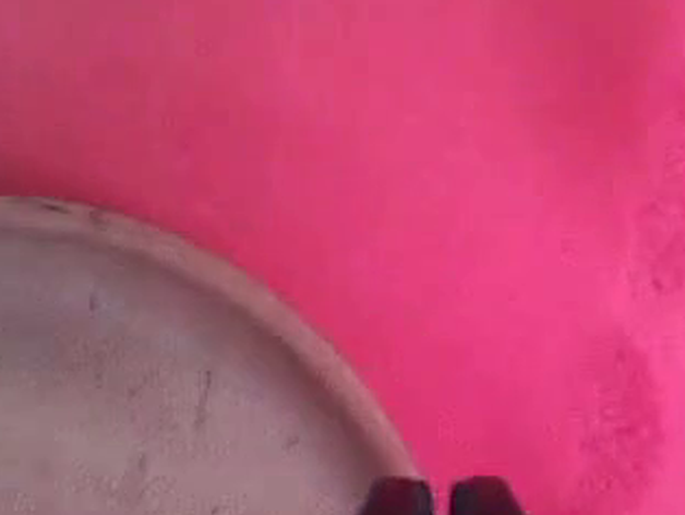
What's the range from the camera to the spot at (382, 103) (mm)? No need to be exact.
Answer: 164 mm
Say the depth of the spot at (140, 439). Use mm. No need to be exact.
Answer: 174 mm
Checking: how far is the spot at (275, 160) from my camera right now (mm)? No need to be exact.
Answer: 169 mm
